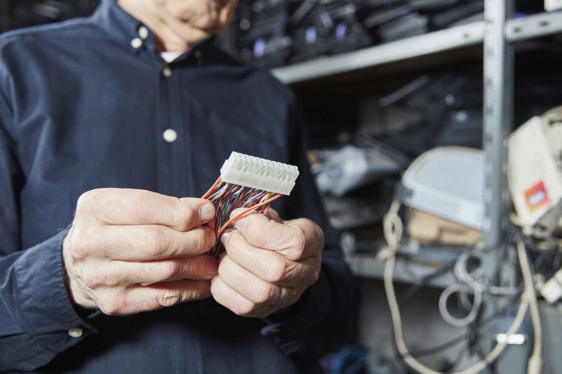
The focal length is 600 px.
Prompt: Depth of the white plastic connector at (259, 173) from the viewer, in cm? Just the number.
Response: 44.4

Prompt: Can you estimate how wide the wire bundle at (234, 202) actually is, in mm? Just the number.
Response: 34

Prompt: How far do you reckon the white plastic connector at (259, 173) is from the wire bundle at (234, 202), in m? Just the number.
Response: 0.041

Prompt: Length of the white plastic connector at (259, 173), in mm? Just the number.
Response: 55

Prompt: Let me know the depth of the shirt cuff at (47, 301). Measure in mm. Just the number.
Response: 487

